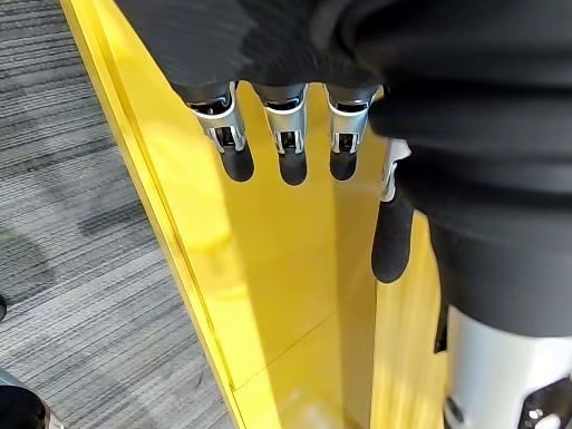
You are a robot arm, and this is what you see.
Question: In this picture, how far from the camera is the spot at (228, 90) in cm?
Answer: 13.0 cm

Question: What's the range from the camera to the spot at (471, 319) in cm?
Answer: 6.5 cm

Question: closer one? the spot at (409, 333) / the spot at (54, 382)
Answer: the spot at (409, 333)

Question: Please compute the straight-line distance between the spot at (294, 173) and the spot at (409, 333). [cm]
Answer: 11.1 cm

Question: Which is the more faraway one, the spot at (294, 173) or the spot at (84, 397)?
Answer: the spot at (84, 397)

Question: Depth to the spot at (112, 224), please. [cm]
Answer: 60.2 cm

Question: The spot at (112, 224) to the spot at (471, 319), how far in cm?
Answer: 62.6 cm

